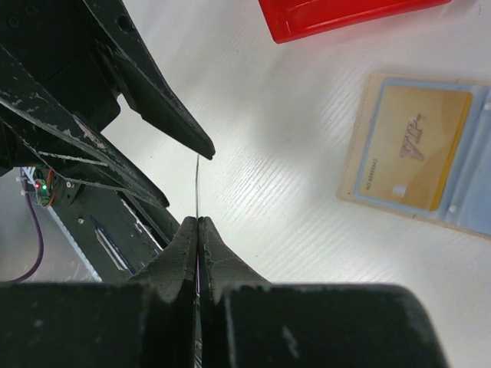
The gold VIP card @ 423,113 gets reached by a sideways scan starting at the image centre if the scan goes which way, left or right?
Answer: Right.
Which vertical edge of the picture, right or left, is furthest from the card holder @ 436,169?
Answer: Left.
If this picture were projected onto a translucent screen, which side would the card holder @ 436,169 be on for someone watching from behind it: left or right?
Answer: Left.
